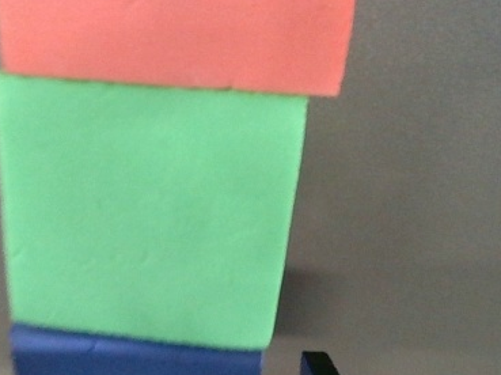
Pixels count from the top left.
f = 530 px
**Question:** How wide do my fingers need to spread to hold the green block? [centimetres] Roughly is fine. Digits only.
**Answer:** 6

